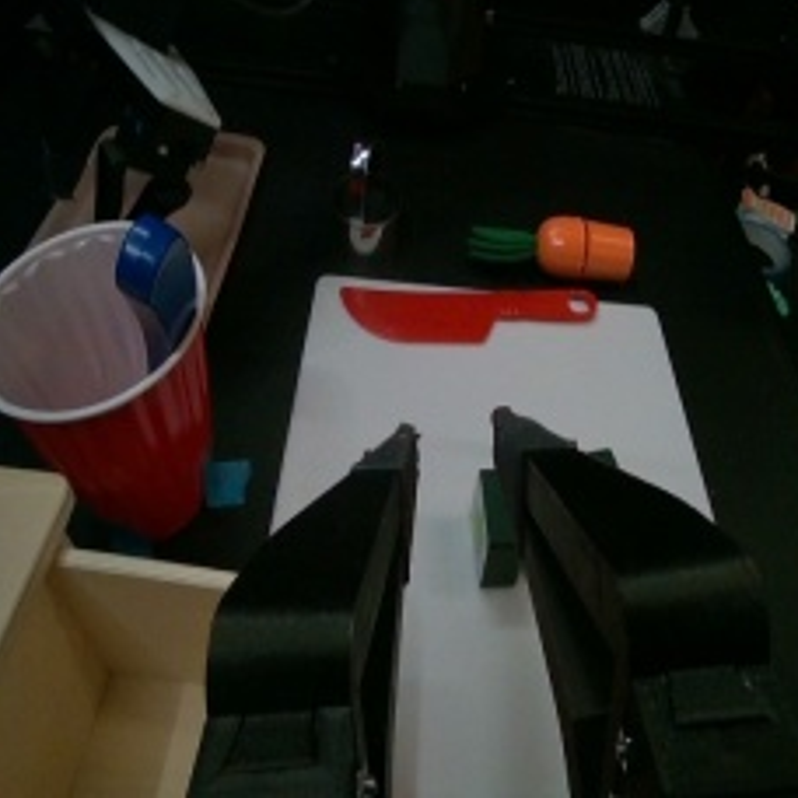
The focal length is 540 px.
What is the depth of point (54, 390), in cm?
26.7
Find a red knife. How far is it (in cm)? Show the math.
Location: (470, 313)
Edge pixels: (351, 315), (589, 320)
Size in pixels = sqrt((589 - 351)**2 + (320 - 315)**2) = 238 px
True size ~ 17.2 cm
Distance = focal length * true size / size in pixels = 540 * 17.2 / 238 = 39.0 cm
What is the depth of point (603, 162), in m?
0.516
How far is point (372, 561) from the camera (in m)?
0.083
